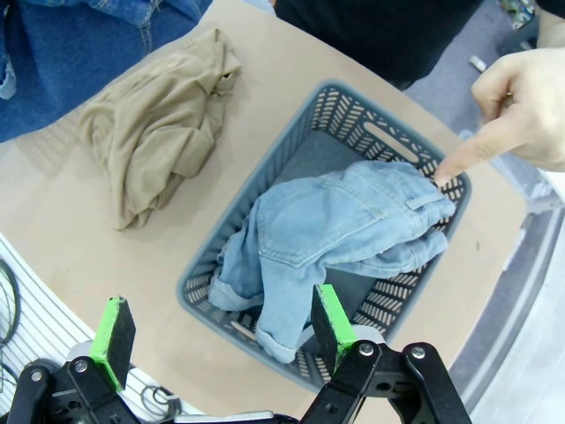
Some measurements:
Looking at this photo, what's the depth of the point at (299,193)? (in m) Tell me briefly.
0.379 meters from the camera.
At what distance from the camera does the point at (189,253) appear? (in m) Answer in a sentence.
It's roughly 0.435 meters from the lens.
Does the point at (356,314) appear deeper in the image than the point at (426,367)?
Yes
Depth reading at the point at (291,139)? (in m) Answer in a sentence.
It's about 0.373 meters away.
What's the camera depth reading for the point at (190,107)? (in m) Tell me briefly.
Close to 0.411 meters.
